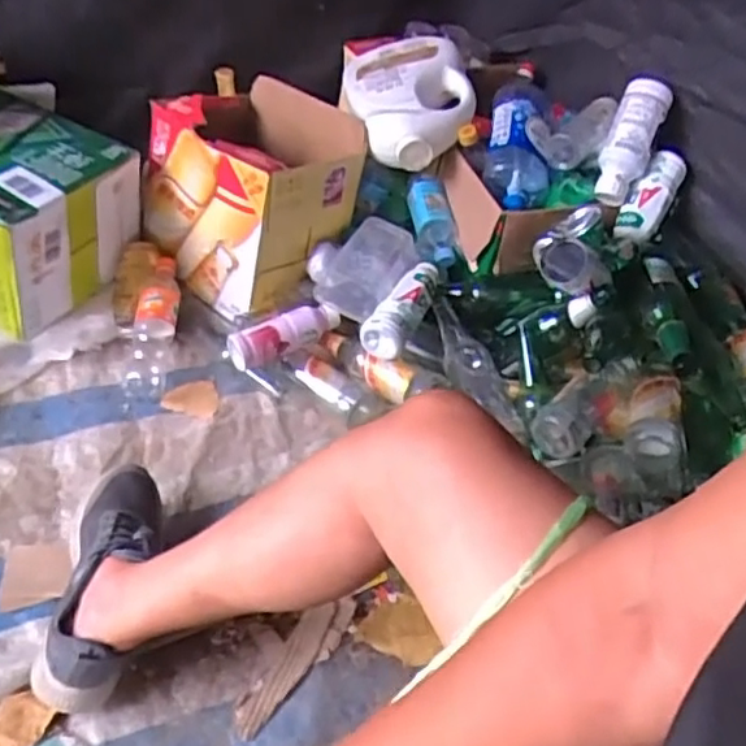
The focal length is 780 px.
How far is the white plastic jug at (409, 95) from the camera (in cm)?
128.3
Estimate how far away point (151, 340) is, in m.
1.168
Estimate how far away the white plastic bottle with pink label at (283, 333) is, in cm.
115.9
